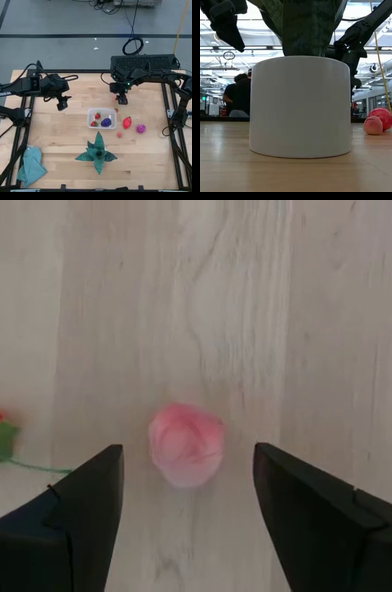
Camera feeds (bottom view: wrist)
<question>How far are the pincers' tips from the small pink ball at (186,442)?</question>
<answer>13 millimeters</answer>
